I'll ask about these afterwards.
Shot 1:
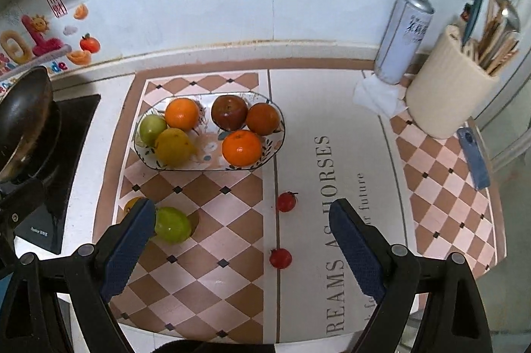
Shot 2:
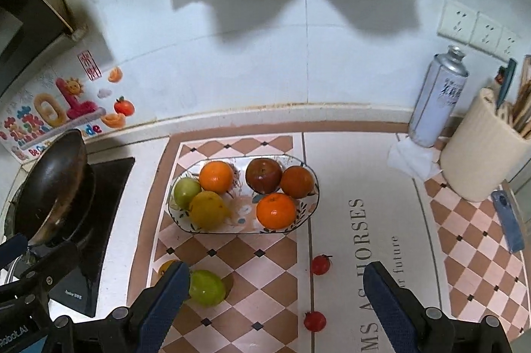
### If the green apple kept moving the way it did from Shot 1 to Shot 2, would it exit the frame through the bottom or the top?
The bottom.

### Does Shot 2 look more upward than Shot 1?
Yes.

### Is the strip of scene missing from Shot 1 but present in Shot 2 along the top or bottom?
Top.

